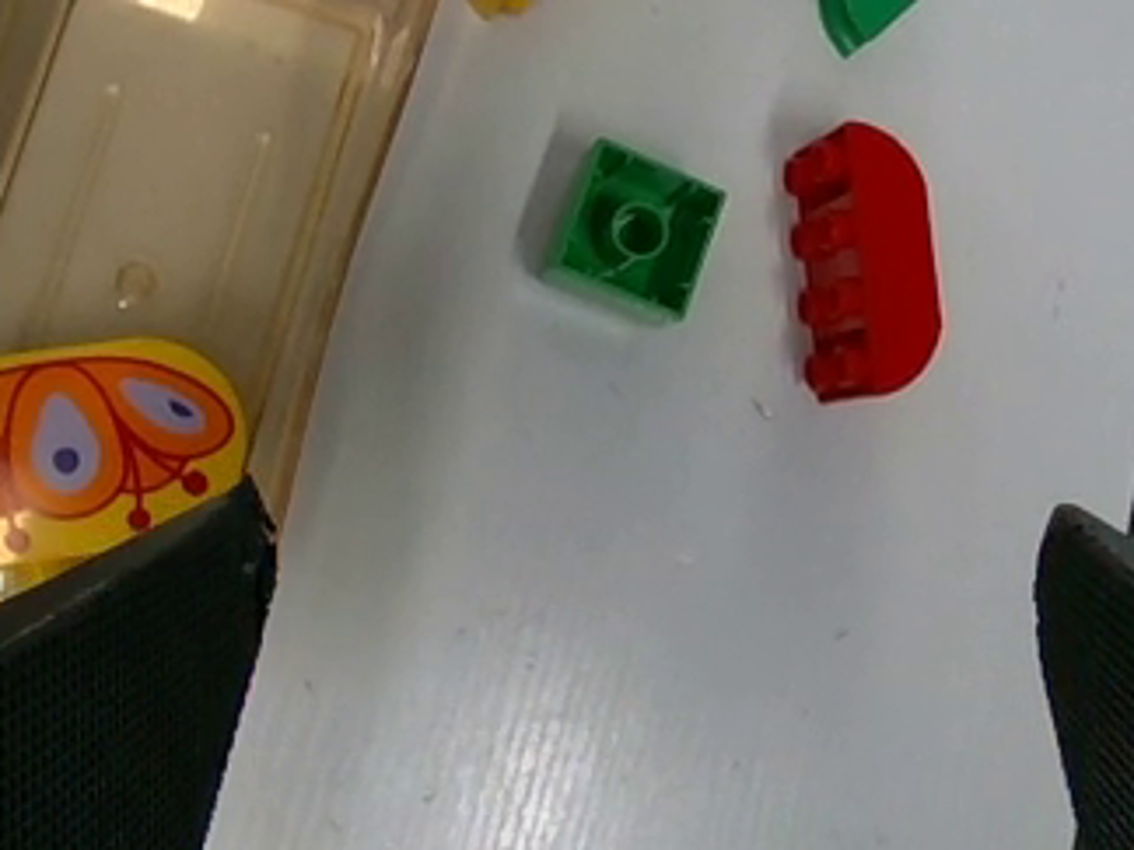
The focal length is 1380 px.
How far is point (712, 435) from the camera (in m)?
0.329
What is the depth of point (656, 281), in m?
0.310
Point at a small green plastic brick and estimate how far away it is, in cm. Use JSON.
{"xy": [638, 232], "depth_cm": 31.0}
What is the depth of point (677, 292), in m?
0.310
